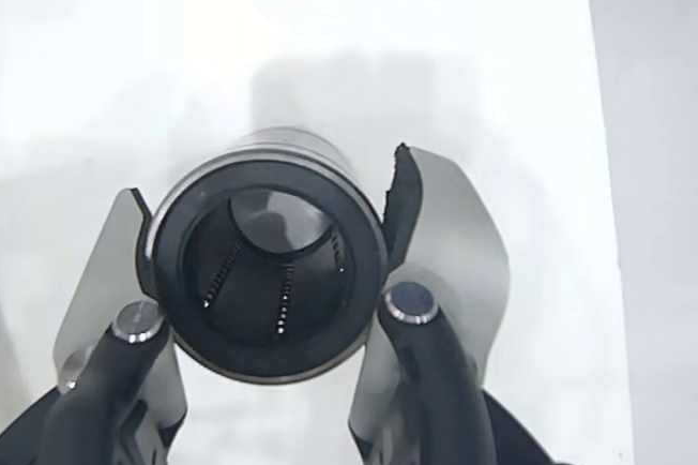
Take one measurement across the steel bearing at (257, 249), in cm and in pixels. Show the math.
True span ≈ 4.8 cm
Endpoints: (202, 166), (335, 366)
Span in the image = √((335 - 202)² + (366 - 166)²) = 240 px
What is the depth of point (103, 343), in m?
0.088
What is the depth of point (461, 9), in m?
0.154
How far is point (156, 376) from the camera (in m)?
0.088
